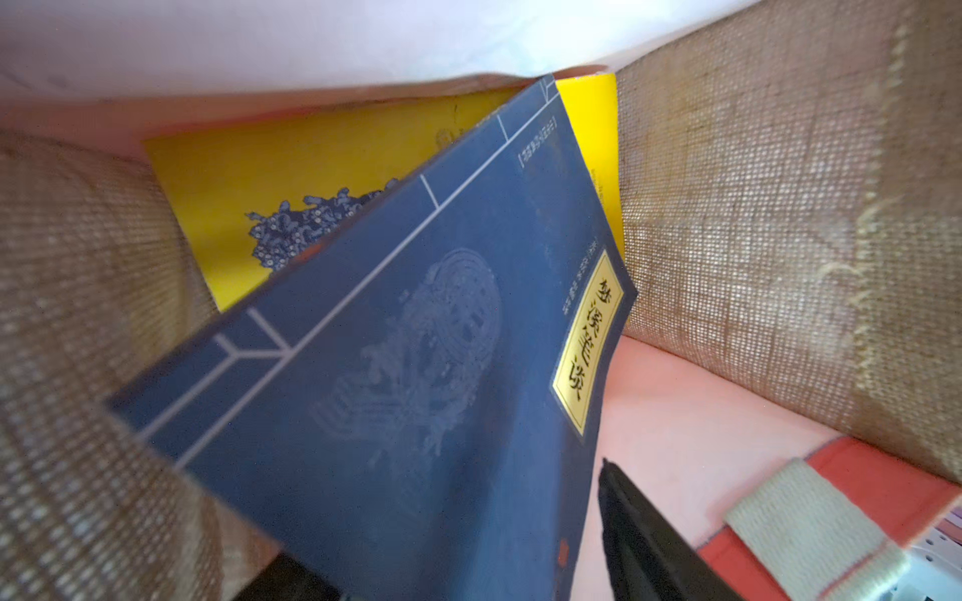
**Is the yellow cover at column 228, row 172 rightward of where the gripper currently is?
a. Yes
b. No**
b

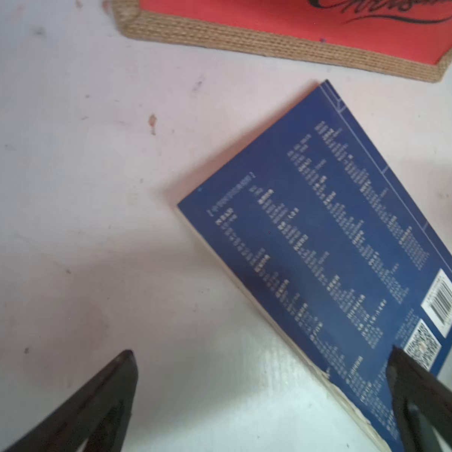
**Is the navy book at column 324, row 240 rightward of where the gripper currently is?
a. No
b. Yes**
b

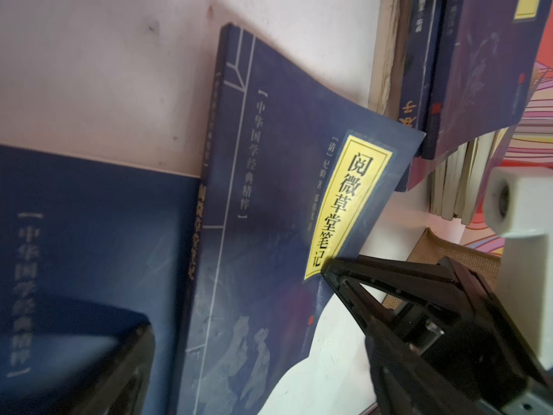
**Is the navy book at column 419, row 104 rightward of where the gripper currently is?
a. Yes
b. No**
a

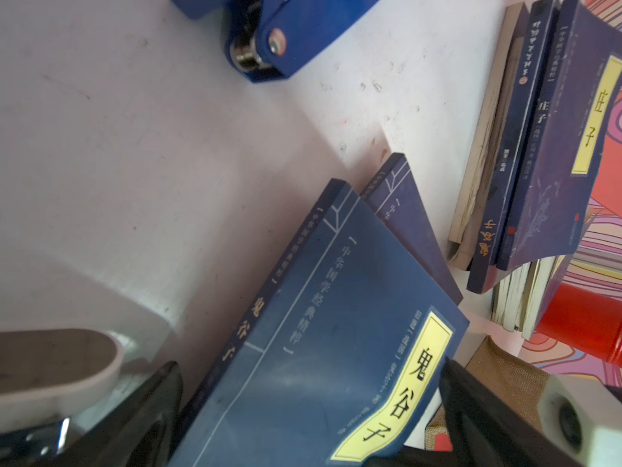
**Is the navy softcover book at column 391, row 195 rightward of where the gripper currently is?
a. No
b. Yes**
b

